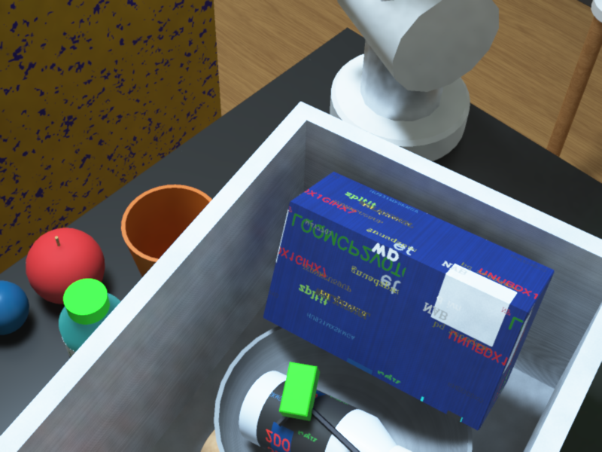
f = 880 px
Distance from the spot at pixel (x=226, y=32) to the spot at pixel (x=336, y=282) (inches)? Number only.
60.7
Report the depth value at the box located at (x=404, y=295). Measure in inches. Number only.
22.0
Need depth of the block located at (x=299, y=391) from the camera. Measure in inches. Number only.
21.6
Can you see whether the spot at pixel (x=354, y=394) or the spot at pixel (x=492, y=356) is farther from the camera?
spot at pixel (x=354, y=394)
